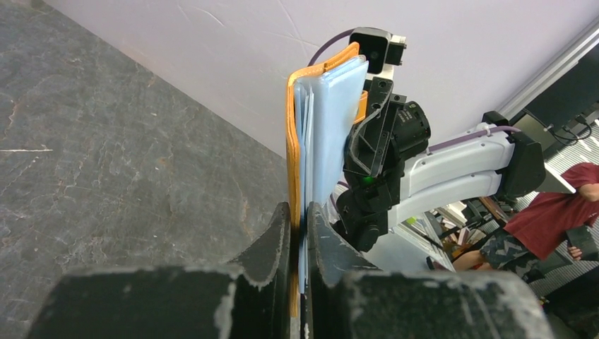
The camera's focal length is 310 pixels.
what depth is the surface at (56,37) at
Measure in inches. Answer: 20.5 inches
Depth of the surface at (191,60) from the viewer? Measure in inches. Answer: 26.6 inches
Does the surface at (163,222) or the surface at (161,150) sit farther from the camera? Answer: the surface at (161,150)
Can you tell how far the surface at (374,315) is from the camera? Measure in inches. Answer: 1.2 inches
Give me the range from the camera to the surface at (200,254). Measure in inches. Answer: 15.1 inches
